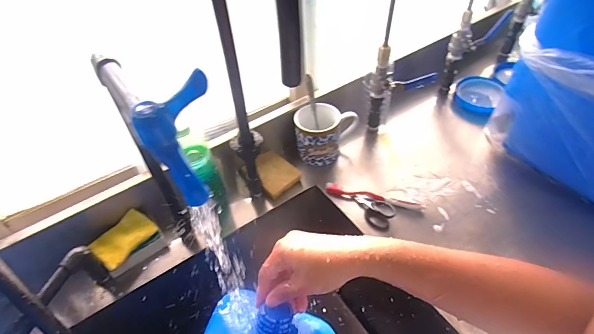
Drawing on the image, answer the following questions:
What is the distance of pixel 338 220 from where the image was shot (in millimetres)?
709

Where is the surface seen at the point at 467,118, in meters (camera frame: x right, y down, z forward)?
(0.413, -0.117, 0.859)

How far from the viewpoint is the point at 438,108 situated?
0.911 m

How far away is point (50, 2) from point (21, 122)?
0.703 ft

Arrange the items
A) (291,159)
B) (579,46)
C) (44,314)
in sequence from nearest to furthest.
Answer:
(44,314)
(579,46)
(291,159)

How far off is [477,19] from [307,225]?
0.851 meters

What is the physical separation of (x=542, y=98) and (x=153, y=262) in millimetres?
738

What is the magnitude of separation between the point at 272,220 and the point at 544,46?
0.565 meters

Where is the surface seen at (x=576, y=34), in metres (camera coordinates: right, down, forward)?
(0.430, -0.205, 0.546)

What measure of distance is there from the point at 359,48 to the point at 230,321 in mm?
646

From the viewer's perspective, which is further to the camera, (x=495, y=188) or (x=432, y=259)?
(x=495, y=188)

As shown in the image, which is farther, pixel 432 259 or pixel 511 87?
pixel 511 87

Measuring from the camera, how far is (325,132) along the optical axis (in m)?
0.694

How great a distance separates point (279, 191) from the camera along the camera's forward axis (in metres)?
0.679

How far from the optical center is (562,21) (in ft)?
1.843

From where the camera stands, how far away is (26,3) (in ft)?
1.805

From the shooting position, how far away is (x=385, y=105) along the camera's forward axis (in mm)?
799

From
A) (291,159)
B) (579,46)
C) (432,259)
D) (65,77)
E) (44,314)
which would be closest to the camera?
(432,259)

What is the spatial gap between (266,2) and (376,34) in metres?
0.250

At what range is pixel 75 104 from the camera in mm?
669

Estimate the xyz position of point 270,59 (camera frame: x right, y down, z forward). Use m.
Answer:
(-0.061, -0.253, 0.831)

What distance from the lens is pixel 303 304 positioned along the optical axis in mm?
408
